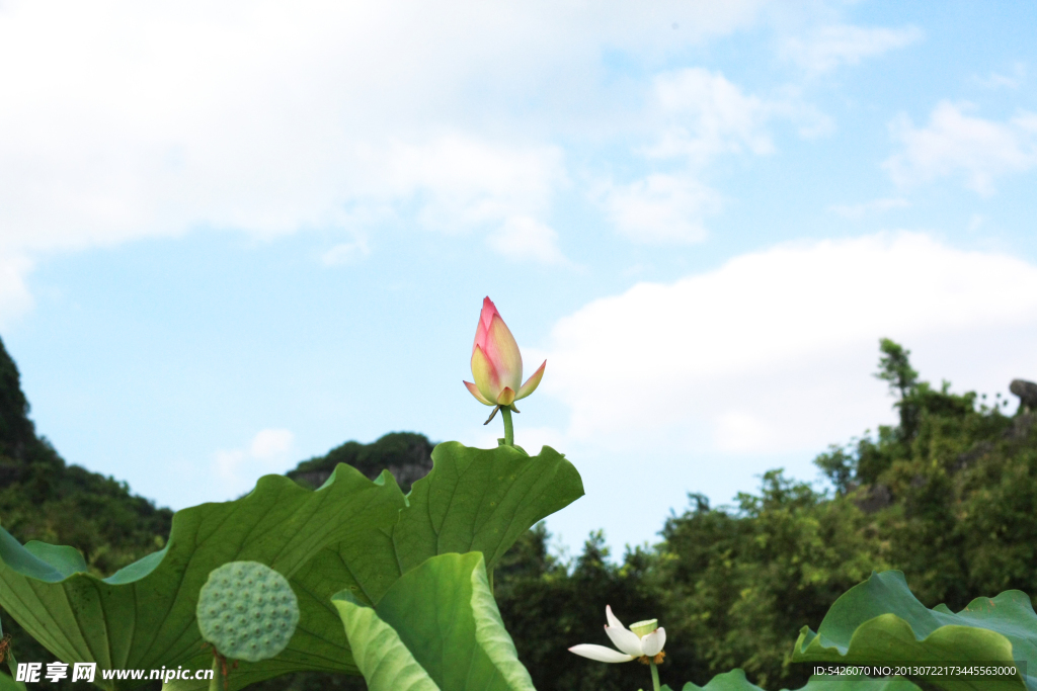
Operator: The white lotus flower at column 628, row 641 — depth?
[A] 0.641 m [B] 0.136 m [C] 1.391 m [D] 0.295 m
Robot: C
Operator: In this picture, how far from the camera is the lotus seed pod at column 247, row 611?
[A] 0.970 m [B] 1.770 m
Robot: A
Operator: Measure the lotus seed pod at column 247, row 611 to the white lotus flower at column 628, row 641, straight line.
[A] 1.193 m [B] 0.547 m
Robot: B
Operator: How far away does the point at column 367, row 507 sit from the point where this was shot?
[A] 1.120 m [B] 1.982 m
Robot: A
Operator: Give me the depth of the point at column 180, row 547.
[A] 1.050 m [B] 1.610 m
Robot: A
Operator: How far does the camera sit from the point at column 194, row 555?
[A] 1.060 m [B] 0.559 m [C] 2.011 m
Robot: A
